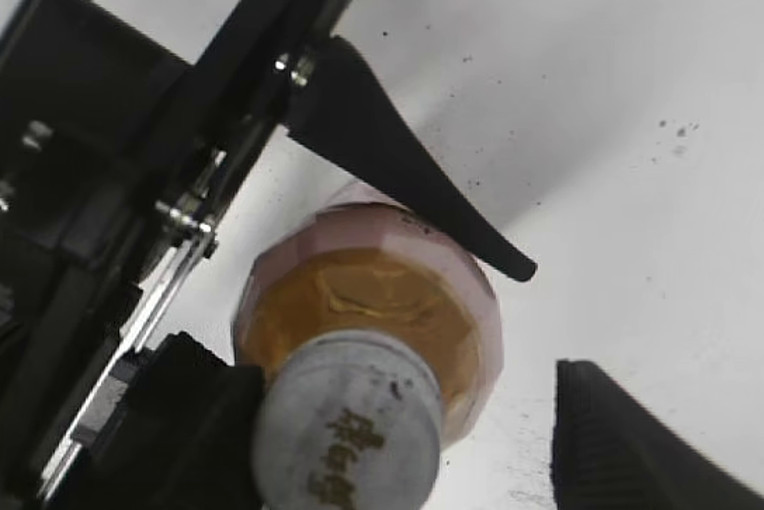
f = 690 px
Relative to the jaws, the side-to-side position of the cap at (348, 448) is 1.0 centimetres to the left.
